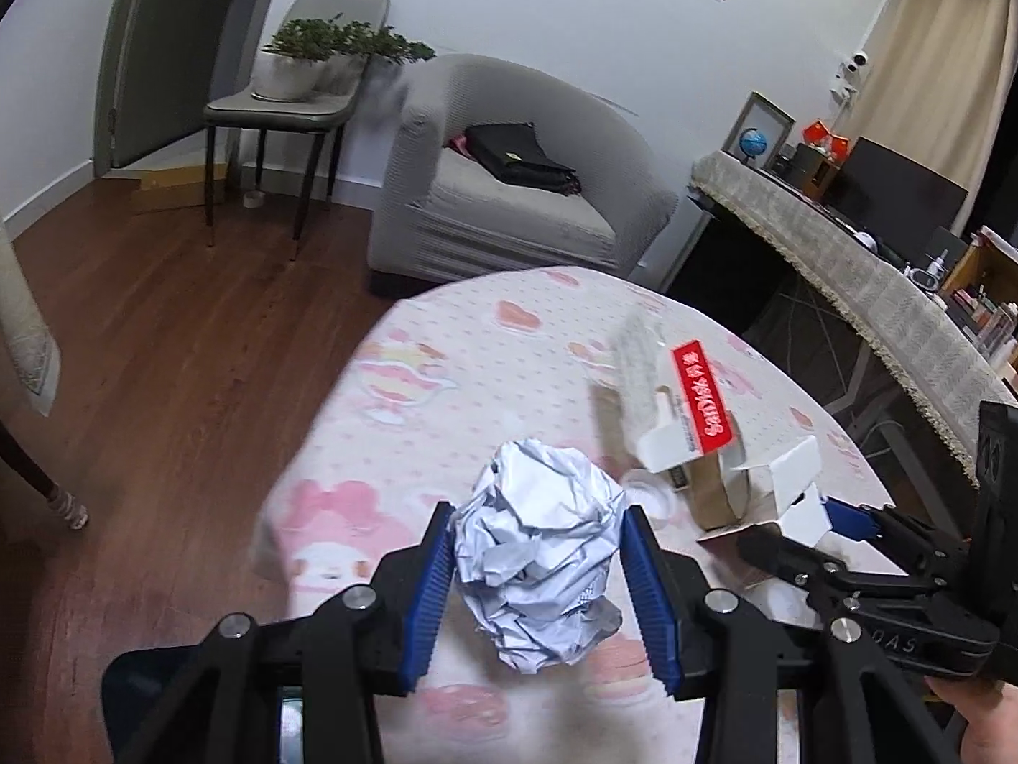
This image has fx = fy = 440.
1. Is the crumpled paper ball @ (x=537, y=560) small enough across to fit a 8 centimetres opening? True or false?
True
2. Tell me the distance from the camera to the crumpled paper ball @ (x=537, y=560). [cm]
9.9
